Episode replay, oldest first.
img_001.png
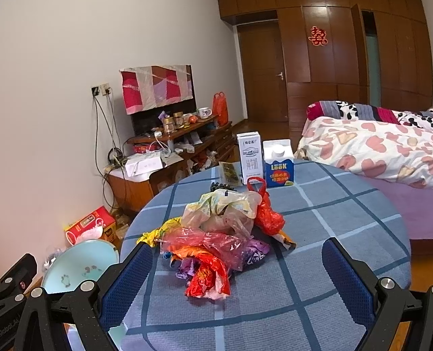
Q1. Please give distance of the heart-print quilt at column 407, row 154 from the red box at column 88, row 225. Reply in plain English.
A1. 1755 millimeters

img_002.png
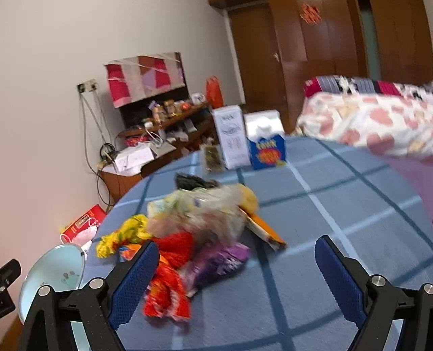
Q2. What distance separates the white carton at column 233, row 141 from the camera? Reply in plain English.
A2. 432 millimeters.

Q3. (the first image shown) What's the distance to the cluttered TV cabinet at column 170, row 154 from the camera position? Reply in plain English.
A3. The camera is 1482 millimeters from the cluttered TV cabinet at column 170, row 154.

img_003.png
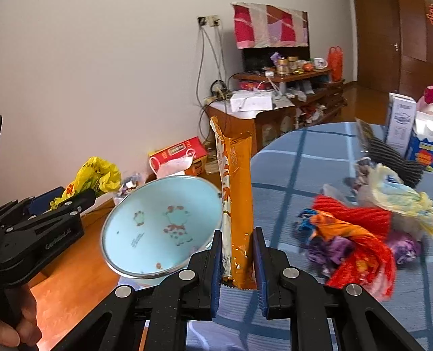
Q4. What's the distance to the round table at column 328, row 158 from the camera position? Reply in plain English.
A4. That's 352 millimeters.

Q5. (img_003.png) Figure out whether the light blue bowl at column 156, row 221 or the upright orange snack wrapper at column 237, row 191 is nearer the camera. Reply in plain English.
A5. The upright orange snack wrapper, I think.

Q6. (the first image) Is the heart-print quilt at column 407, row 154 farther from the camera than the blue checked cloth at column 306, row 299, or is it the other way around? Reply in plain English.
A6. It would be the heart-print quilt.

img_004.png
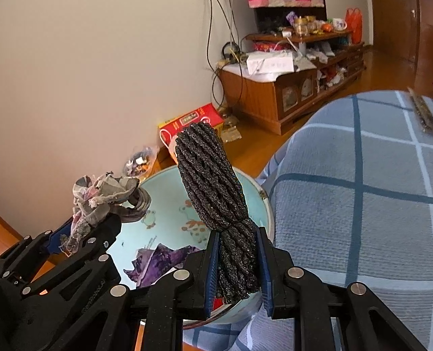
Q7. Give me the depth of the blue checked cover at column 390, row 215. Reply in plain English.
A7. About 154 millimeters.

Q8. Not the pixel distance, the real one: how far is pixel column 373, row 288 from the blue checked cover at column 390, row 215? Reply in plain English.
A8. Somewhere around 82 millimeters.

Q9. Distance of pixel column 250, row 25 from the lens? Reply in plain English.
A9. Roughly 1189 millimeters.

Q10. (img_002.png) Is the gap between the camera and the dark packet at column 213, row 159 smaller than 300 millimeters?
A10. Nope.

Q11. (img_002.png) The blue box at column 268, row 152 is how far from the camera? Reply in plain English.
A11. The camera is 415 millimeters from the blue box at column 268, row 152.

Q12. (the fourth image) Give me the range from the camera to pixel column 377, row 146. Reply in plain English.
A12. Close to 218 millimeters.

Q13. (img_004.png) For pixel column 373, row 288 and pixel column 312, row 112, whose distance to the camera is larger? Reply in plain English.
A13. The farther one is pixel column 312, row 112.

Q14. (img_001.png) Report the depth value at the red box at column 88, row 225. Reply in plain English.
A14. Roughly 1117 millimeters from the viewpoint.

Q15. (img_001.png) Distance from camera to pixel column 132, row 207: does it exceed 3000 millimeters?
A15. Nope.

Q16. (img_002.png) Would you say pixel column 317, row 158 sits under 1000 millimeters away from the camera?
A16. Yep.

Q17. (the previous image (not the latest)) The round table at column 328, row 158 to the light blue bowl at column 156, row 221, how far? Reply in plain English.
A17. Somewhere around 376 millimeters.

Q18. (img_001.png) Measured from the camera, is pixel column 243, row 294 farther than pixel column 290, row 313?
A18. Yep.

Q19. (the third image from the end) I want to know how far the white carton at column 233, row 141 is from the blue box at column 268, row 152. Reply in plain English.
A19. About 77 millimeters, straight-line.

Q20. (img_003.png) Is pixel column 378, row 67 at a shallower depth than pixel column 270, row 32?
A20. Nope.

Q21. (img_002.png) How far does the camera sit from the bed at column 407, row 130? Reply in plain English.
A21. 524 millimeters.

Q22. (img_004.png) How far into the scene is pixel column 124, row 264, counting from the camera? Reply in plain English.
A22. Maybe 254 millimeters.

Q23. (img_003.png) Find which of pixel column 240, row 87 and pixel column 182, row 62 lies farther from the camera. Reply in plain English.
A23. The farther one is pixel column 240, row 87.

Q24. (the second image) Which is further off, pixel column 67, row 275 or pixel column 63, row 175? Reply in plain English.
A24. Pixel column 63, row 175 lies farther out.

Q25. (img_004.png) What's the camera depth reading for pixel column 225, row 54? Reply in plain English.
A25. About 1228 millimeters from the camera.

